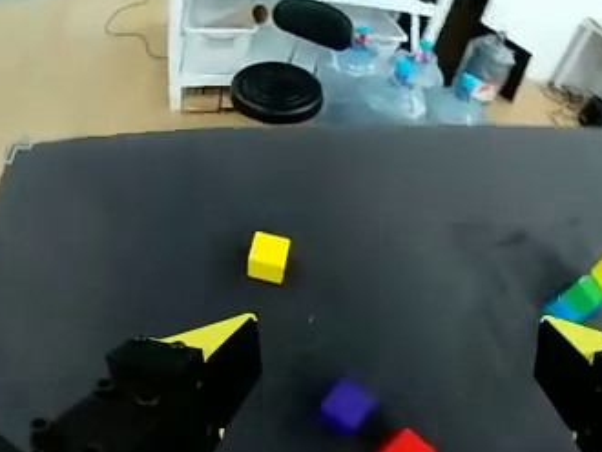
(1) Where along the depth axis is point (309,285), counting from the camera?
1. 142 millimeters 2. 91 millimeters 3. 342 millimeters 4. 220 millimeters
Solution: 3
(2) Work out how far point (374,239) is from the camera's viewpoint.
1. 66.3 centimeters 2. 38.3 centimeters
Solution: 2
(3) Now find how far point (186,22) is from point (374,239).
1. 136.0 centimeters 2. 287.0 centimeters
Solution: 1
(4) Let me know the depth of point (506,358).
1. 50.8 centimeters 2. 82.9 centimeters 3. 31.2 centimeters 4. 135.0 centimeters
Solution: 3
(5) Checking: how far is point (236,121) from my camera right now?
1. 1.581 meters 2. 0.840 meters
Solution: 1
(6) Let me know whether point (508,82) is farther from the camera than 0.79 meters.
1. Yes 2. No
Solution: 1
